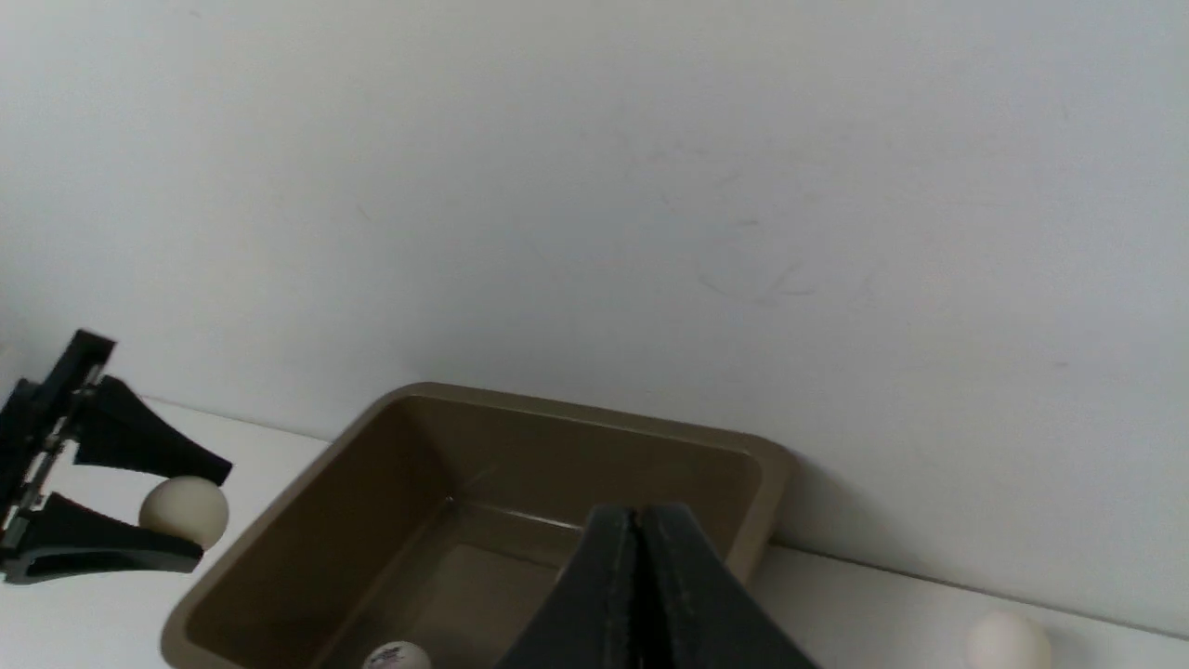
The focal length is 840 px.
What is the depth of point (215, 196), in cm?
58.9
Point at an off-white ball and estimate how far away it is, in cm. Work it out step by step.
Location: (183, 509)
Endpoints: (176, 536), (198, 478)
Span in the image = sqrt((198 - 176)**2 + (536 - 478)**2) = 62 px
Actual span ~ 2.8 cm
Distance from the camera = focal length * actual span / span in the image = 840 * 2.8 / 62 = 37.9 cm
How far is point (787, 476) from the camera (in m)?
0.463
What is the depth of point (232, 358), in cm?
72.7
